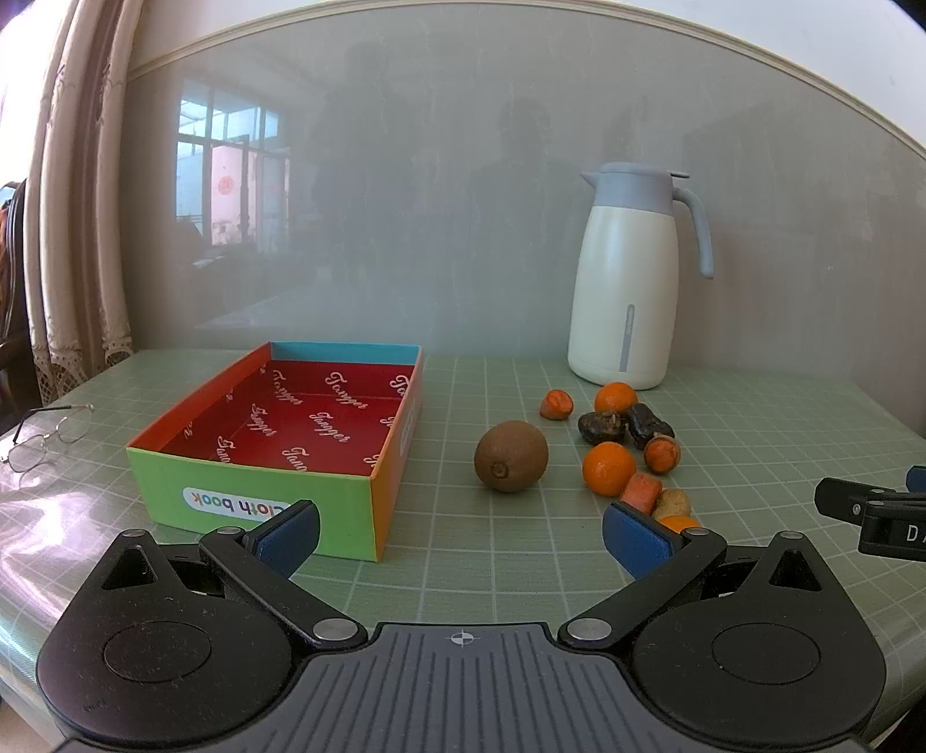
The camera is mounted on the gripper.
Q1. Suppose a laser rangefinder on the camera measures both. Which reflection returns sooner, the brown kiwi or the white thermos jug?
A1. the brown kiwi

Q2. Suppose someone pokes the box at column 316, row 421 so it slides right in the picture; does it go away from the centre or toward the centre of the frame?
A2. toward the centre

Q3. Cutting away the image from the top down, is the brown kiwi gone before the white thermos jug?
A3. no

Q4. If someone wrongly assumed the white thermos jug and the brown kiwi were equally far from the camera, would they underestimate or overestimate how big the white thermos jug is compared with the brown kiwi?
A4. underestimate

